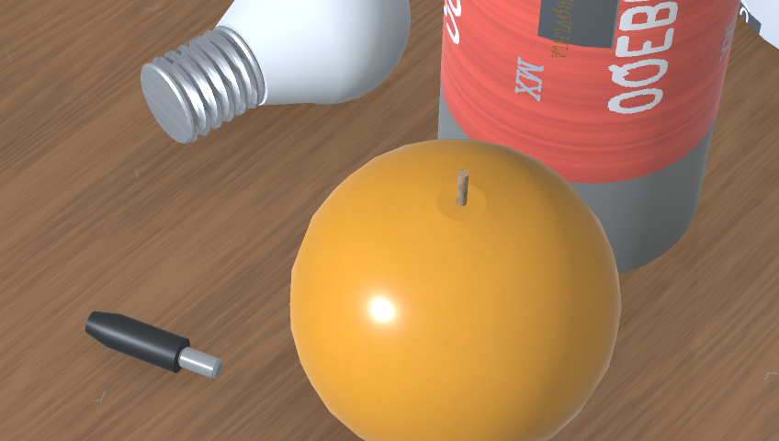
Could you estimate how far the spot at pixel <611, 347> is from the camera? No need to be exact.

approx. 474 mm

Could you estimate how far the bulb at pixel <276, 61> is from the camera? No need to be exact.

approx. 547 mm

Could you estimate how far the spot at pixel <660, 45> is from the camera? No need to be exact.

approx. 475 mm

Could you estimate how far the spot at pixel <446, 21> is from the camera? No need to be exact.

approx. 509 mm

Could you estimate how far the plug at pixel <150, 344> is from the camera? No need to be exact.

approx. 513 mm

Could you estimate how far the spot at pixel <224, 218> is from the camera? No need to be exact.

approx. 553 mm

